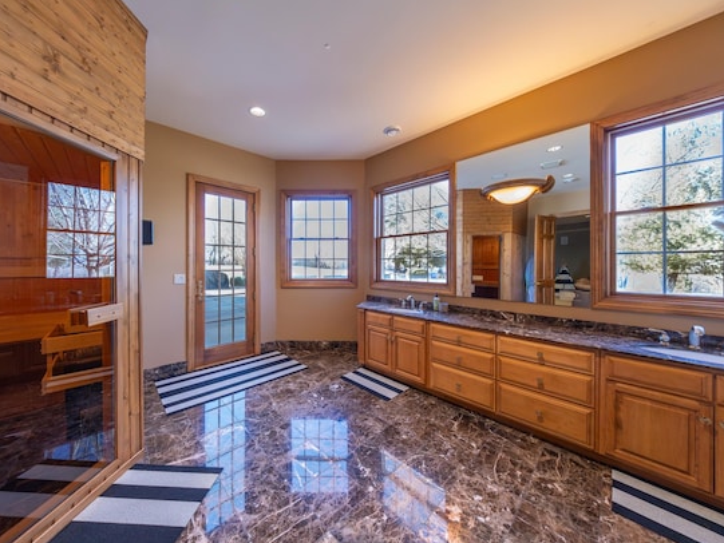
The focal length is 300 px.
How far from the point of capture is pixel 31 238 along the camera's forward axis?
178 centimetres

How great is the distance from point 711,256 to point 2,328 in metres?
4.75

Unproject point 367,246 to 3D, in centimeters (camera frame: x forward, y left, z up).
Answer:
(465, -5, 38)

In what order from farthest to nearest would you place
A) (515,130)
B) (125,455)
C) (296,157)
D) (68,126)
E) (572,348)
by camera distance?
(296,157)
(515,130)
(572,348)
(125,455)
(68,126)

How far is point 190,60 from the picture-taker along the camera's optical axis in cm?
235

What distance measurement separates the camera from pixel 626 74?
2474 mm

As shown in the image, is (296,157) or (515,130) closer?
(515,130)

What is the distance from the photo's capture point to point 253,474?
1.93m

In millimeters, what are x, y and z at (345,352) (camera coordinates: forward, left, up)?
(4672, 280, -1268)

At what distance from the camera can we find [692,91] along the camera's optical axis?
224 centimetres

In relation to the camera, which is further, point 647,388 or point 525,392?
point 525,392

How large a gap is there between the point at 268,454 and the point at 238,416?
2.21ft

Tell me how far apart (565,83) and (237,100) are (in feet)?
9.92

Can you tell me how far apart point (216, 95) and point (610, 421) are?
13.8 feet

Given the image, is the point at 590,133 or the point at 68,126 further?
the point at 590,133

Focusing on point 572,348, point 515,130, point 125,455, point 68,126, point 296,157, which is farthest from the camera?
point 296,157

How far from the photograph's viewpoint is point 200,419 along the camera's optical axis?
2570 millimetres

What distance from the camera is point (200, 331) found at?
3780 millimetres

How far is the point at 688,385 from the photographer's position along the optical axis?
1901 mm

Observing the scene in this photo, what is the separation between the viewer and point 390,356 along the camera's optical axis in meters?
3.64

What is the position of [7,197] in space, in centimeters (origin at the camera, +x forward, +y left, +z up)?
(162, 210, 44)

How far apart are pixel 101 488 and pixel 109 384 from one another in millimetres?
589

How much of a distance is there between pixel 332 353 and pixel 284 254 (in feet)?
5.64
